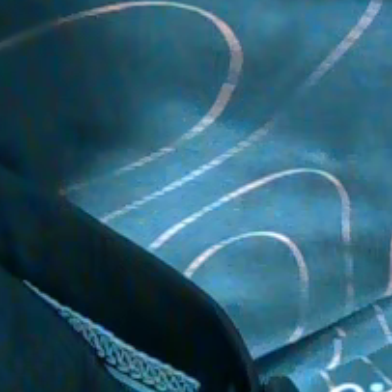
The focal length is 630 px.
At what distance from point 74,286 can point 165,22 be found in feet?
0.191

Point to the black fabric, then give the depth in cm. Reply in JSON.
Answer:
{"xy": [263, 72], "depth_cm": 13.7}

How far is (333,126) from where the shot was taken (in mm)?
152

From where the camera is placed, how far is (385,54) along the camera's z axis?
0.147m

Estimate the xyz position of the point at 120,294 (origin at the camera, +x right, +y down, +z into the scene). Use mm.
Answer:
(-15, 20, 133)

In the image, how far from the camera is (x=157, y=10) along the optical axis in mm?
127

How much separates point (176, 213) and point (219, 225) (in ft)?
0.040

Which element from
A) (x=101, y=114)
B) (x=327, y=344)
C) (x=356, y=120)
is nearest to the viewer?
(x=101, y=114)

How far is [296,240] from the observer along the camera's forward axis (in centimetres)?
16.2

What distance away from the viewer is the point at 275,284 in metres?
0.164

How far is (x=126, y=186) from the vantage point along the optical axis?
0.141 meters

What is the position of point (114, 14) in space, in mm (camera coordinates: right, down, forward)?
(-16, -36, 126)

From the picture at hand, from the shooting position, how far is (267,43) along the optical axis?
0.134m

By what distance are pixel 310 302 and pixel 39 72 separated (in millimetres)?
91

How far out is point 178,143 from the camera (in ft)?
0.457

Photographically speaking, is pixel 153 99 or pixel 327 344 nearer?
pixel 153 99

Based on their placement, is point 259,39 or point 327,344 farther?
point 327,344

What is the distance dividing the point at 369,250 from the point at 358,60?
52mm
